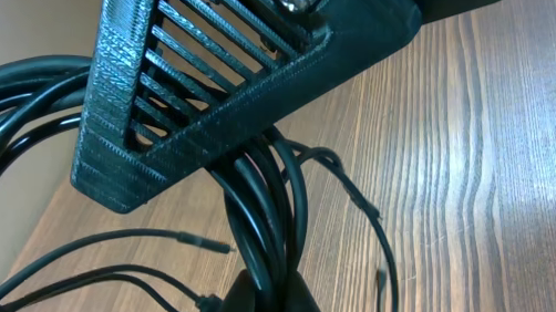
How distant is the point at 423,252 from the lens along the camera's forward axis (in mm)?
353

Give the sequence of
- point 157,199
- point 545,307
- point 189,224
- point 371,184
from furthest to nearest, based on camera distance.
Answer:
point 157,199 > point 189,224 > point 371,184 > point 545,307

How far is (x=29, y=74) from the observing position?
0.09 m

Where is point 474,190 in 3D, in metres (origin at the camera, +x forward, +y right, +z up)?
(0.370, 0.202, -0.036)

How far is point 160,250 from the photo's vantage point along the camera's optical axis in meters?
0.46

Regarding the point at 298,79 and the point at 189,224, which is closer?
the point at 298,79

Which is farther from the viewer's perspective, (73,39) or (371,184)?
(73,39)

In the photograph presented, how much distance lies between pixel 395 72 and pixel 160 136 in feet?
1.54

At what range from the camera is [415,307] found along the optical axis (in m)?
0.33

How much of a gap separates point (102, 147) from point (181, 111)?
0.064 feet

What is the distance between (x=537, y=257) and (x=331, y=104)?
0.29m

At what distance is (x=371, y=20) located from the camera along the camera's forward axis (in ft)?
0.24

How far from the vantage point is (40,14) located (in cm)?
61.4

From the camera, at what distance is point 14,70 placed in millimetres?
86

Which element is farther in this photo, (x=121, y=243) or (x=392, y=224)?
(x=121, y=243)

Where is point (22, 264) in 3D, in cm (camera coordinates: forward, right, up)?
(53.9, -39.3, -16.8)

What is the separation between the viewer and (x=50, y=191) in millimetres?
614

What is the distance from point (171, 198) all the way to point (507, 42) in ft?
1.62

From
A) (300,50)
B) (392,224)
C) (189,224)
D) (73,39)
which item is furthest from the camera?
(73,39)

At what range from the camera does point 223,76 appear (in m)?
0.08

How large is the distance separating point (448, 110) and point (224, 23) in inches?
16.63

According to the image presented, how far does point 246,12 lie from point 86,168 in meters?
0.05

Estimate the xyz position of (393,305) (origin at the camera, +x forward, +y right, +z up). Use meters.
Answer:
(0.335, 0.108, -0.141)
